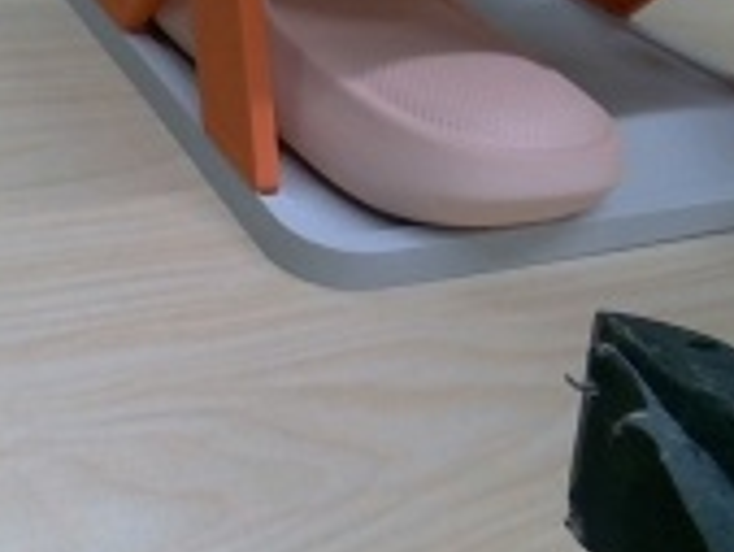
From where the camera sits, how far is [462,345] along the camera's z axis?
0.800 ft

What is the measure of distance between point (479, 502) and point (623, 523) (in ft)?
0.350

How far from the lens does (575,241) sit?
28.8cm

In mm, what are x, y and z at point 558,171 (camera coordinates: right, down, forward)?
(48, -27, 264)

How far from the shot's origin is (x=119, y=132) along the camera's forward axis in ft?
0.956

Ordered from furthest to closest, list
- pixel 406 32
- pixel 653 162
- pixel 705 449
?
pixel 653 162 → pixel 406 32 → pixel 705 449

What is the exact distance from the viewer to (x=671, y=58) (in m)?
0.419

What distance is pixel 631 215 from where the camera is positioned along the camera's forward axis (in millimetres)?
298

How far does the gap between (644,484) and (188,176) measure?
20.9cm

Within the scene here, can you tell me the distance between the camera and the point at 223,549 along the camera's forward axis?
0.566 ft

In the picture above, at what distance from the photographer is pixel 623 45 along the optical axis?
1.385 feet

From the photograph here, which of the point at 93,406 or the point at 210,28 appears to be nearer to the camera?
the point at 93,406

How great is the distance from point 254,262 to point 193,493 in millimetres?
84

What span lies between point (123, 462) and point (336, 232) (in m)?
0.094

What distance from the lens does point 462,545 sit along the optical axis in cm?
18.9

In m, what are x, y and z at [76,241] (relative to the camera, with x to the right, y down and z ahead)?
(-0.076, -0.009, 0.239)

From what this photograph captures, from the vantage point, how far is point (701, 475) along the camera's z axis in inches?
3.44

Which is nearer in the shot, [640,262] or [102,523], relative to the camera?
[102,523]

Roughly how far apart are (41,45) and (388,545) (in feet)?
0.770

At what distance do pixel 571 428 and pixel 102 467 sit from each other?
109 millimetres

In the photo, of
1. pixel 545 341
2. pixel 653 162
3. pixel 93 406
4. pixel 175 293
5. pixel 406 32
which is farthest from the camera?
pixel 653 162

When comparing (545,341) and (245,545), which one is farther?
(545,341)

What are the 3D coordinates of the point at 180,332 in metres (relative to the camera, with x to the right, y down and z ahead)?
(-0.045, 0.013, 0.220)
